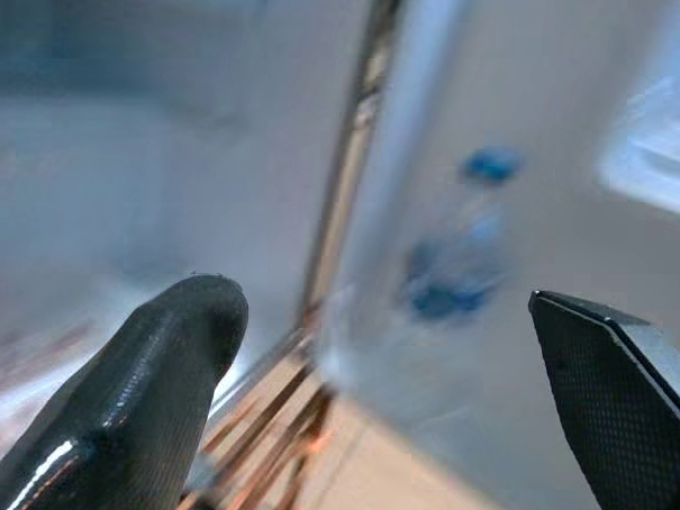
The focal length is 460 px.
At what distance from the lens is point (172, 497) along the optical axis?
74 millimetres

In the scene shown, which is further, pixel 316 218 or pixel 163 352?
pixel 316 218

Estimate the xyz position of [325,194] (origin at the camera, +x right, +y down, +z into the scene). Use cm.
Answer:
(-1.3, -5.2, 40.4)

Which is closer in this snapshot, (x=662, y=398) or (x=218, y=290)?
(x=662, y=398)

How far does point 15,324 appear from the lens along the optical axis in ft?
1.105

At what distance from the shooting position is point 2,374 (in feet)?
1.057

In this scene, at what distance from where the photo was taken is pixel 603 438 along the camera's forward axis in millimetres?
75

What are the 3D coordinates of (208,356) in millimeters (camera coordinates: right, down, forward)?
(-25, 19, 87)

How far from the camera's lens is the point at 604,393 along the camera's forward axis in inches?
2.96

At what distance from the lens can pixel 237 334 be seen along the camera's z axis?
0.329ft

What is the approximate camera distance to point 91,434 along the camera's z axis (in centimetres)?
5.6

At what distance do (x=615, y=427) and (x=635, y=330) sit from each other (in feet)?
0.052

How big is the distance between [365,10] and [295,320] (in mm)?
280

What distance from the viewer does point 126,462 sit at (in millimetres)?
60

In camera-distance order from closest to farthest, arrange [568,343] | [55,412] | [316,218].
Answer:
[55,412] < [568,343] < [316,218]

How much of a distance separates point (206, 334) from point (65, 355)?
13.04 inches

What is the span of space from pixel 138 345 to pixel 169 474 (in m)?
0.022

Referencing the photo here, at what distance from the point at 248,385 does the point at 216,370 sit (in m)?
0.343

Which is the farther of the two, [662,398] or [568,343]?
[568,343]

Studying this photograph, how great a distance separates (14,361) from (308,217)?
0.815ft

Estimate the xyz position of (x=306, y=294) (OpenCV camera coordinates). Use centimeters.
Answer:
(-3.2, 3.8, 44.2)

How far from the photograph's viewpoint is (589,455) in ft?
0.258

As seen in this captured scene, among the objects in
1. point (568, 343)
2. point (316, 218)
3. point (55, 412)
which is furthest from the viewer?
point (316, 218)
